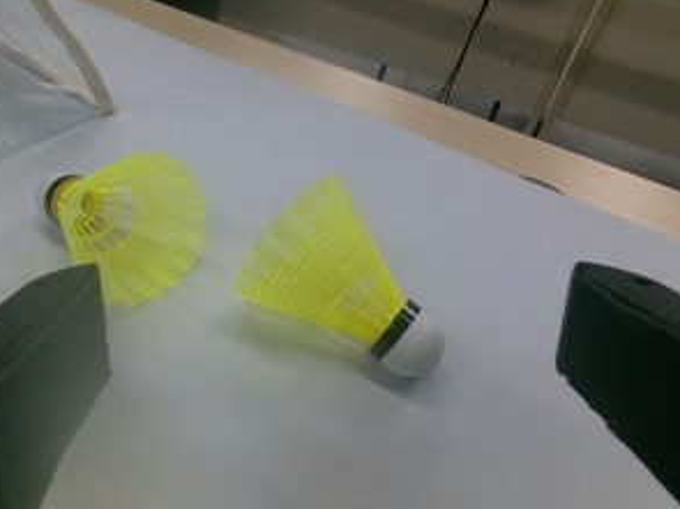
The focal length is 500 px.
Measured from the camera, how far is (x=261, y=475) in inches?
6.57

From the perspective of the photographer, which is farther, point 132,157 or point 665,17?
point 665,17

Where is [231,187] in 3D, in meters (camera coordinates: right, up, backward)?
(-0.062, 0.038, -0.279)

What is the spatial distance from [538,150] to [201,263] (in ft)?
0.95

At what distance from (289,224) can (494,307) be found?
0.11m

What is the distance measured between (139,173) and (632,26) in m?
1.35

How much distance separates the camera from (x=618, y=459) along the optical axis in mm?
195

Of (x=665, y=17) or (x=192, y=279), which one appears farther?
(x=665, y=17)

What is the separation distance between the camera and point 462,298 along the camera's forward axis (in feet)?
0.80

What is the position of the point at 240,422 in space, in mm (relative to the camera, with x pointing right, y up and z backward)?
(-36, -61, -179)

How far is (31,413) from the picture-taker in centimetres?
6.1

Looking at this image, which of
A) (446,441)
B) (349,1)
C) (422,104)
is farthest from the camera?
(349,1)

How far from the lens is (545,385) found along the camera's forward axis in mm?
214

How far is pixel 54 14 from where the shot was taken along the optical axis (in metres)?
0.25

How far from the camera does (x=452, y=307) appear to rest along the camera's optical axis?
0.782ft

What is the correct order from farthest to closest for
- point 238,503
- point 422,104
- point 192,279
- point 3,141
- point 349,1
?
point 349,1
point 422,104
point 3,141
point 192,279
point 238,503

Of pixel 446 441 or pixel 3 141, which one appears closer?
pixel 446 441

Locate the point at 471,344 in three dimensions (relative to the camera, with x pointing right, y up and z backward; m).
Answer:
(0.056, -0.039, -0.224)

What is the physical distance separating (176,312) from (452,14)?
137.8 cm

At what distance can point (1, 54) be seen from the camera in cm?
34.8

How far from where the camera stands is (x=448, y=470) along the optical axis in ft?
0.59

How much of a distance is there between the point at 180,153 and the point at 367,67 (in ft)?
4.50

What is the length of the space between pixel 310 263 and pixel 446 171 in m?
0.16
